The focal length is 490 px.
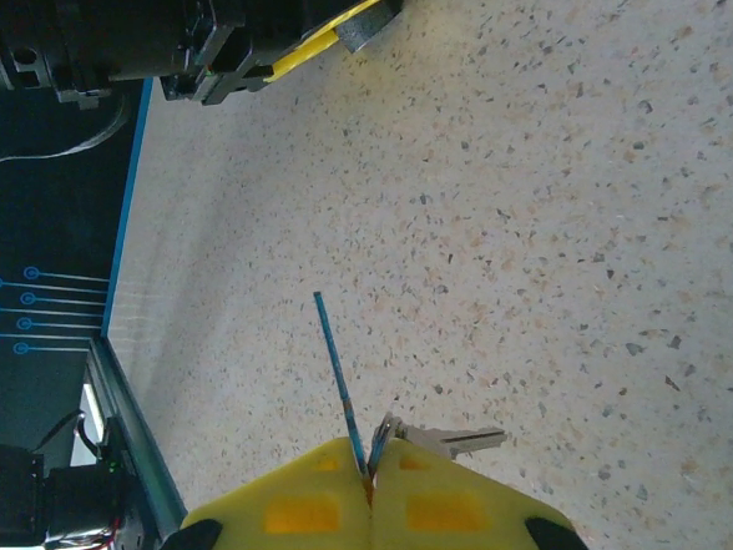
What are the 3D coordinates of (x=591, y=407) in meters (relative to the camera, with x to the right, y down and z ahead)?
(0.062, 0.037, 0.134)

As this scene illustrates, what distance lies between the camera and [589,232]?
0.14m

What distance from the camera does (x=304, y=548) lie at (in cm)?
5.7

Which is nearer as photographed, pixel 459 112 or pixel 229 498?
pixel 229 498

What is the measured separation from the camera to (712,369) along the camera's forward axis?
11.3 cm

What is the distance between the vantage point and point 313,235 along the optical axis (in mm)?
259

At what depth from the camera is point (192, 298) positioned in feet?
1.30

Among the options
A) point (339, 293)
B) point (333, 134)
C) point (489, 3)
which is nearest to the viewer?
point (489, 3)

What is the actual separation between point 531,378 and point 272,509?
10.3 cm

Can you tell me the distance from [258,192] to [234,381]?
12.3 centimetres

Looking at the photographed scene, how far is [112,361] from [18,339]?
17.7cm

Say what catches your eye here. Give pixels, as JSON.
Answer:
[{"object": "key", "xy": [456, 440]}]

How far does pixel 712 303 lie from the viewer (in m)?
0.12

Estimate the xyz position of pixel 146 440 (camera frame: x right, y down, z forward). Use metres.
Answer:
(-0.205, 0.155, 0.448)

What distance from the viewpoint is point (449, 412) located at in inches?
6.81

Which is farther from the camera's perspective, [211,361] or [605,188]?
[211,361]

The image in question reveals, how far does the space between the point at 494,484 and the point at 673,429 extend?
0.07m

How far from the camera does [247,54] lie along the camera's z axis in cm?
17.7
